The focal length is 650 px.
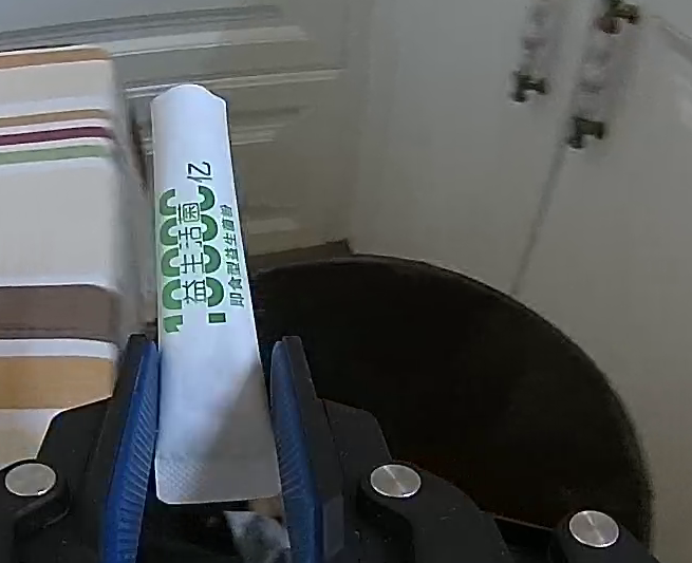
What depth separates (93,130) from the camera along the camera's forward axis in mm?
326

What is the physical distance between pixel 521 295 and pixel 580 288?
0.306 ft

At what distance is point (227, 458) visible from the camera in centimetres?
11.6

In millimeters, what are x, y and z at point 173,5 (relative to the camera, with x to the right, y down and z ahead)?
(-197, -325, 700)

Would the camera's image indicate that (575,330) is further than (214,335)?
Yes

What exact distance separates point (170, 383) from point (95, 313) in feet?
0.426

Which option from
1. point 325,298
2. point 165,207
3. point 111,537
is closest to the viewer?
point 111,537

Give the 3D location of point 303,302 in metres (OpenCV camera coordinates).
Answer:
(-0.024, 0.012, 0.375)

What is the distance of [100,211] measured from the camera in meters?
0.278

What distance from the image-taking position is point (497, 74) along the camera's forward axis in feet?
1.860

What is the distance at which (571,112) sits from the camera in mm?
480

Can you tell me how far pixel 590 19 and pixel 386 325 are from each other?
269mm

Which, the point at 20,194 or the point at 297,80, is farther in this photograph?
the point at 297,80

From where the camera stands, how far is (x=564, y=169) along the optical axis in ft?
1.663

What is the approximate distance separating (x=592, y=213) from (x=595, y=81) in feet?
0.360

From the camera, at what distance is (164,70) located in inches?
29.79

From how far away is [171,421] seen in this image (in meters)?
0.117
